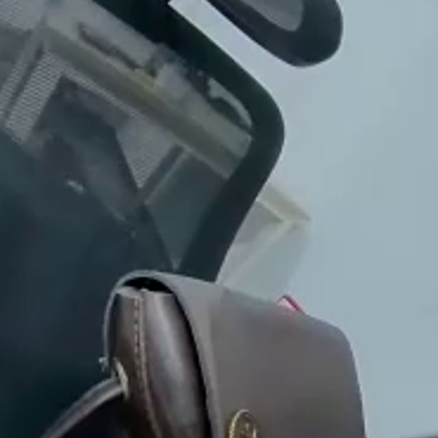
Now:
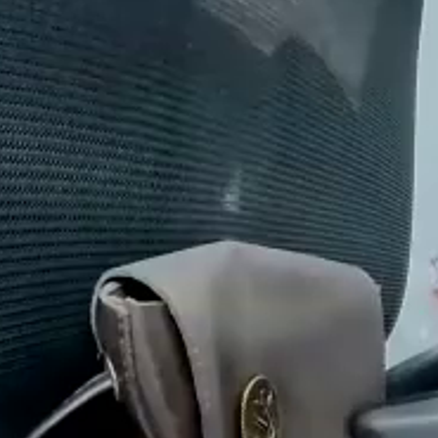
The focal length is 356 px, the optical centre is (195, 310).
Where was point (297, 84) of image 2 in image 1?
[98, 247]
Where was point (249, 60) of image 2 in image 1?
[64, 237]
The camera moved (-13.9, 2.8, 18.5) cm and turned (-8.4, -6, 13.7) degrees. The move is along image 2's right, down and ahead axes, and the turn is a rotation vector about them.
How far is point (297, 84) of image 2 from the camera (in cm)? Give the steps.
Match in image 1: (98, 247)
Lens distortion: too large to triangulate
Depth by eye ≈ 17.4 cm
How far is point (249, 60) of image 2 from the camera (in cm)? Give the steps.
Match in image 1: (64, 237)
Lens distortion: too large to triangulate
Depth by eye ≈ 15.0 cm
